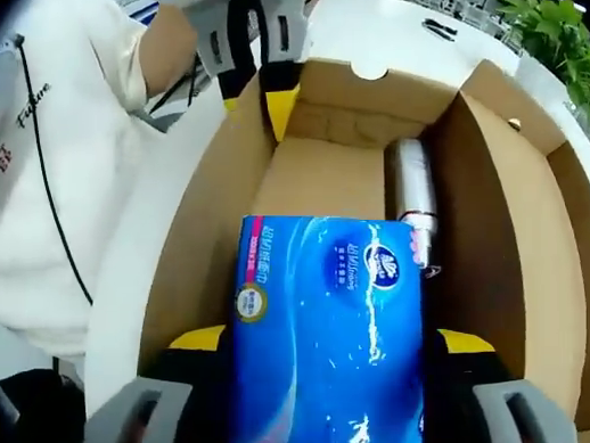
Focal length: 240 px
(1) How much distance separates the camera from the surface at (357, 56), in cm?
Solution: 33.3
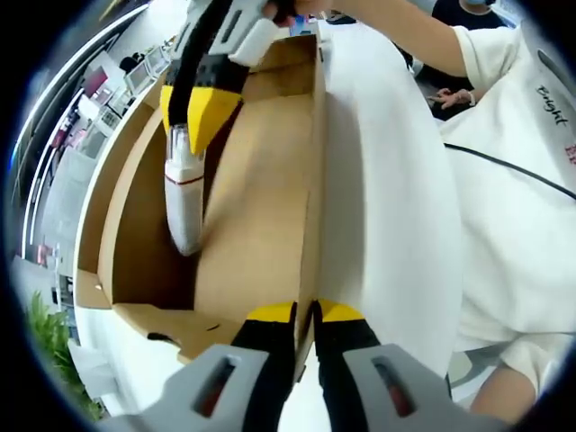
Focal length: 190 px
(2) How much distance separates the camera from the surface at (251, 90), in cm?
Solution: 21.4
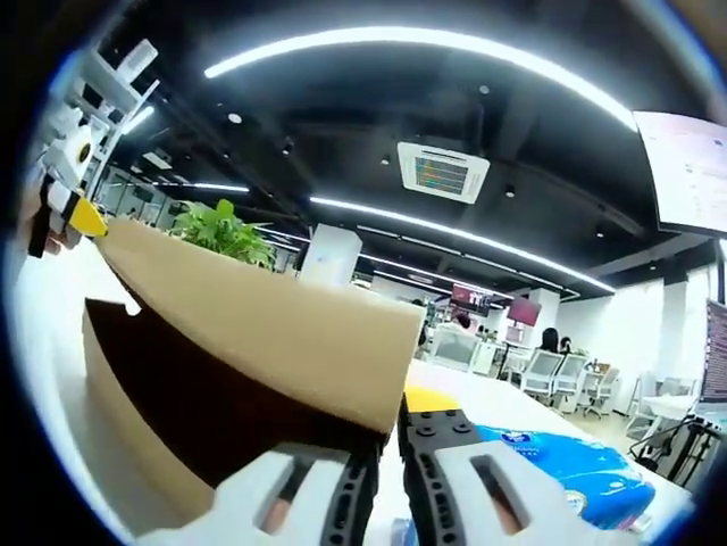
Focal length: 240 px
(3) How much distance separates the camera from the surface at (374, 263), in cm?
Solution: 501.3
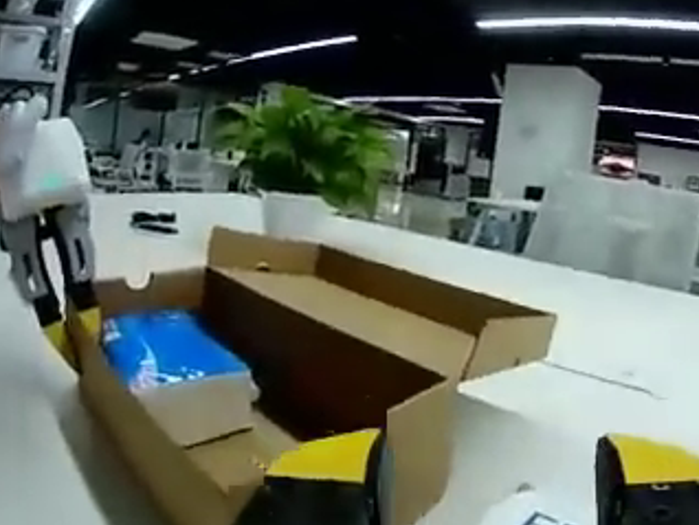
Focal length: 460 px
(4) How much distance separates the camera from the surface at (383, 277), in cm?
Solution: 49.0
